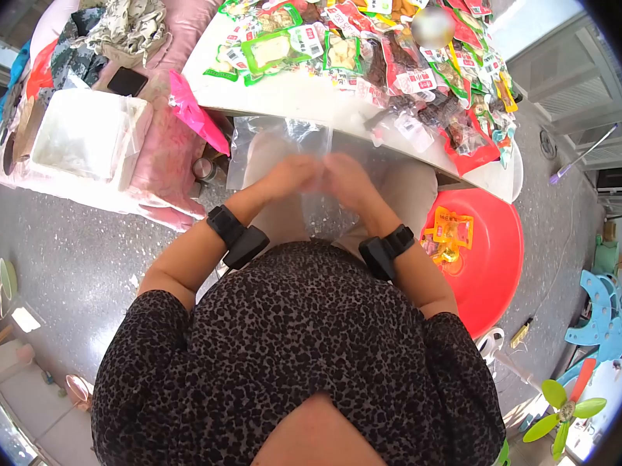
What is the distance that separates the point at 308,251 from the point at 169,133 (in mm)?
438

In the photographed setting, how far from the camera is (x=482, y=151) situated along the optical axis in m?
0.367

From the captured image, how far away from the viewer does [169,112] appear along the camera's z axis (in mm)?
440

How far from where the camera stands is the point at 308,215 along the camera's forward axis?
86.9 centimetres

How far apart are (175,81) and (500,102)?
0.751 metres

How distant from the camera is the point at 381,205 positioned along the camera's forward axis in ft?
1.172

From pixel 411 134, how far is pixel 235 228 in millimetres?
347

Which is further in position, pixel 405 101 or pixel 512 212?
pixel 512 212

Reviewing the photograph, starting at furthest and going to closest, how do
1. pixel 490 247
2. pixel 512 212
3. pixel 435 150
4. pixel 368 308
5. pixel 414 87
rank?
pixel 490 247 > pixel 512 212 > pixel 435 150 > pixel 414 87 > pixel 368 308

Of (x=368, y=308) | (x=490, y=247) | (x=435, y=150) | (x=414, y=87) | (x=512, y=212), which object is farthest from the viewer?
(x=490, y=247)

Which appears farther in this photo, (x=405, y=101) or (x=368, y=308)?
(x=405, y=101)

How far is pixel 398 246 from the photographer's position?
35.0 cm

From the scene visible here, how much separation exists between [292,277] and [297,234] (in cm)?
20.6

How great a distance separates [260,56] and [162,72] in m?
0.289

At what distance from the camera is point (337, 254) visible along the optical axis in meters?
0.411

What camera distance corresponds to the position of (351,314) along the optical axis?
216mm

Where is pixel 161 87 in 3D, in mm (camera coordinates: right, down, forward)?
(-351, -351, 403)

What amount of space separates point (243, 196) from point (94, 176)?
37.6 centimetres

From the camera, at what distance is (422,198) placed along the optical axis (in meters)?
0.436

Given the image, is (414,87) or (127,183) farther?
(127,183)

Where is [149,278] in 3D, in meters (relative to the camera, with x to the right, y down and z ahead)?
(-0.219, 0.062, 0.265)

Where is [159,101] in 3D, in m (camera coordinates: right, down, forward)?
(-0.348, -0.311, 0.409)

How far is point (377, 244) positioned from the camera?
1.122ft
